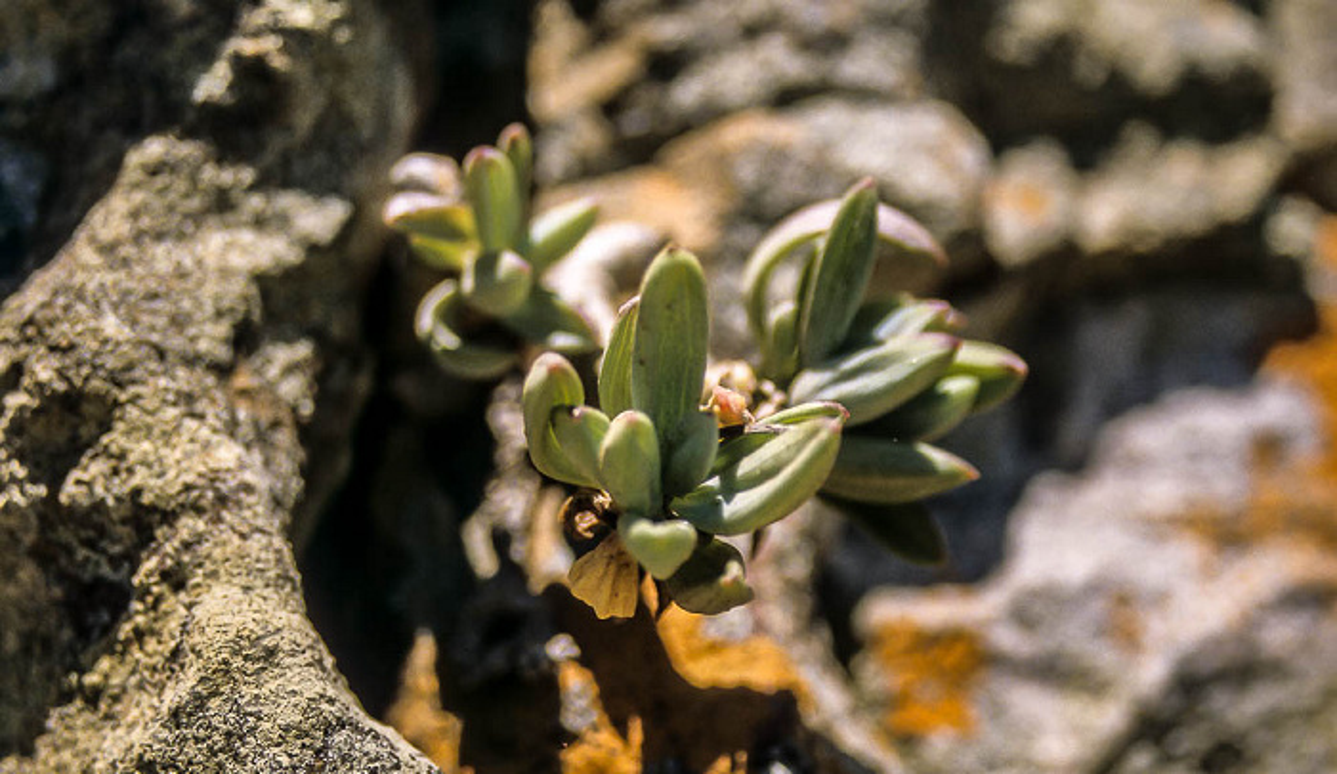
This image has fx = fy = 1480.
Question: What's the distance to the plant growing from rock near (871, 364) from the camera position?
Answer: The depth is 19.3 cm.

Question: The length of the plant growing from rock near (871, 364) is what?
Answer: It's about 5.0 cm long.

